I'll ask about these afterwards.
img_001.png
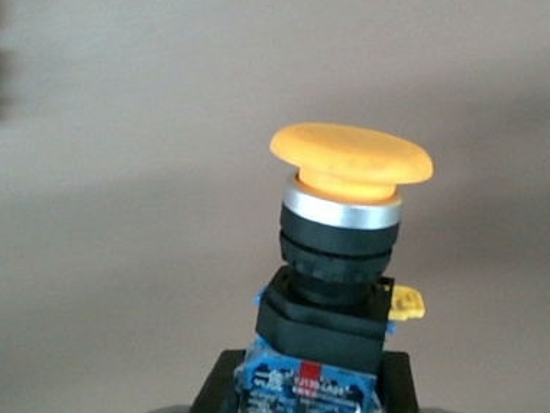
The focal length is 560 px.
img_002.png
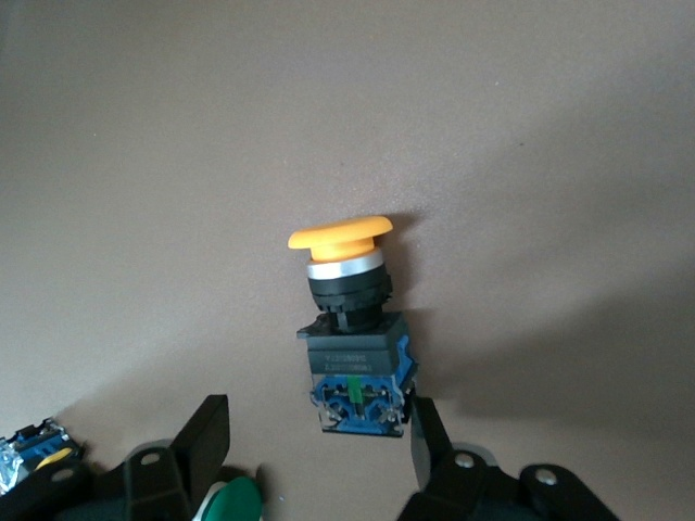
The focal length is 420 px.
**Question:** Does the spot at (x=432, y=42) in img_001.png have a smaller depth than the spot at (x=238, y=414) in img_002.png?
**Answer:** no

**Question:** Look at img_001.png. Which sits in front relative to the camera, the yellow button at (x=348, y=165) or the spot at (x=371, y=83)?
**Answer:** yellow button at (x=348, y=165)

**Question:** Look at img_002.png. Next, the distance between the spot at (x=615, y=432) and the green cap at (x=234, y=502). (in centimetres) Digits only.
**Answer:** 17

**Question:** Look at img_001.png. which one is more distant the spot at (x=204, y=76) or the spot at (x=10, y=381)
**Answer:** spot at (x=10, y=381)

